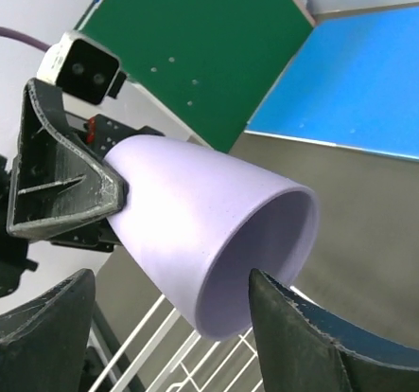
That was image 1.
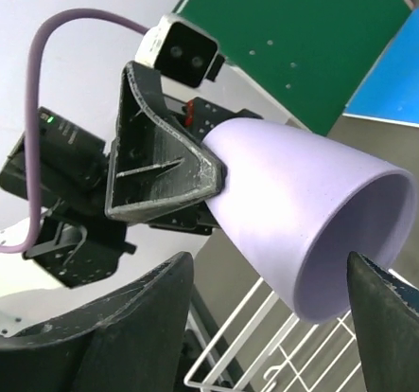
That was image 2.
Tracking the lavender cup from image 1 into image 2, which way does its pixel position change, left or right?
right

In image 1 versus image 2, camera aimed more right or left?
right

